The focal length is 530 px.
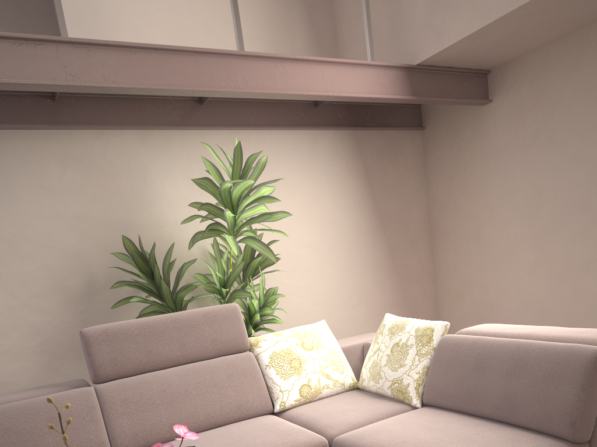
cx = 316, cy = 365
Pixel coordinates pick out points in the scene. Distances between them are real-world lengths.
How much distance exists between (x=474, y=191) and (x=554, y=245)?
2.63ft

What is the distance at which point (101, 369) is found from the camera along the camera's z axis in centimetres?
240

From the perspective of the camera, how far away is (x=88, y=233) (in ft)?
10.4

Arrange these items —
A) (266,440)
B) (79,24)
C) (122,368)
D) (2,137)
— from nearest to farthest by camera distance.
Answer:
1. (266,440)
2. (122,368)
3. (2,137)
4. (79,24)

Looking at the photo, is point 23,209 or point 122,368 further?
point 23,209

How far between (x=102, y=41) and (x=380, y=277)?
2524mm

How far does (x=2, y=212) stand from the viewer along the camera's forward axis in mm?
2942

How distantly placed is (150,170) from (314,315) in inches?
59.4

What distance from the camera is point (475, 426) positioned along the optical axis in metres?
2.08

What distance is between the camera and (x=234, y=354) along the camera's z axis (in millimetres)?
2747

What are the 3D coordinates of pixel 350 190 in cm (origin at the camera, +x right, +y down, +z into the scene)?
(26, -135, 407)

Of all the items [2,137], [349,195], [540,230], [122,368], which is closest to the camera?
[122,368]

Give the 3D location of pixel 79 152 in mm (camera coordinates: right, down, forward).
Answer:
(-1391, -1249, 3104)

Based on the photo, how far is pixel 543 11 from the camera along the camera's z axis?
9.16 feet

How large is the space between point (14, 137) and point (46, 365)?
1.29 metres

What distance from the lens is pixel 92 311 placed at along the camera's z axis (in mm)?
3233

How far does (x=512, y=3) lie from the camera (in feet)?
8.93

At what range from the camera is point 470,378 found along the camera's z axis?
224 centimetres

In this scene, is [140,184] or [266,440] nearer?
[266,440]

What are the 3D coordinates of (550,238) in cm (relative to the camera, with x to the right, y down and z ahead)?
(158, -85, 357)

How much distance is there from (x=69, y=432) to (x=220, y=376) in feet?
2.36

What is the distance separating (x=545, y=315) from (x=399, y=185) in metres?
1.57
